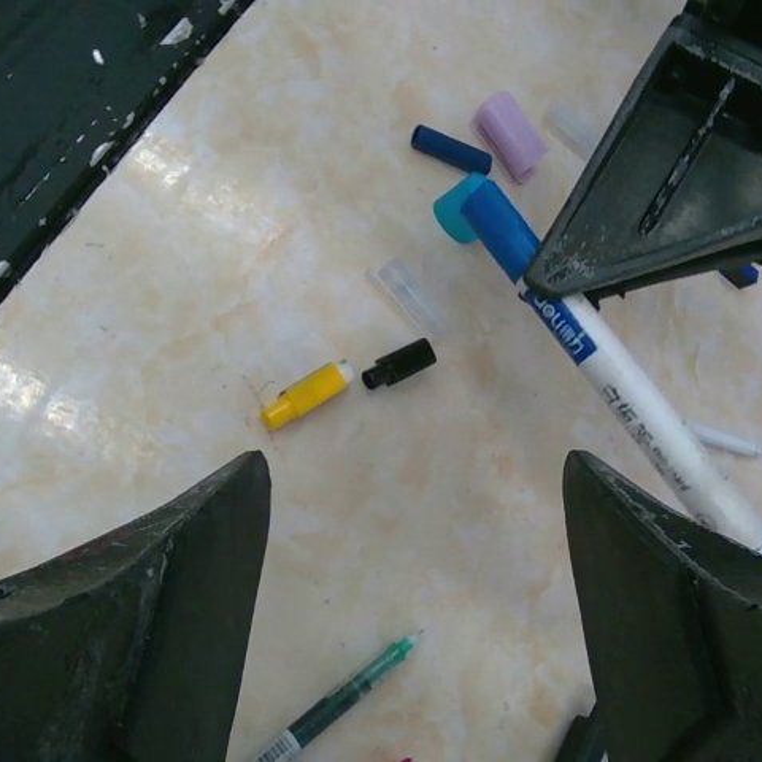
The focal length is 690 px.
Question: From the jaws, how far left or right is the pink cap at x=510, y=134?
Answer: right 0.043 m

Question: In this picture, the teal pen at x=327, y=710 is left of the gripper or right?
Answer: left

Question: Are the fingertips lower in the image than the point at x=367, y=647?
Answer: no

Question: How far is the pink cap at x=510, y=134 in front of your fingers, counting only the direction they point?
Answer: 0.240 m

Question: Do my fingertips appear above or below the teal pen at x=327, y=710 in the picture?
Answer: above

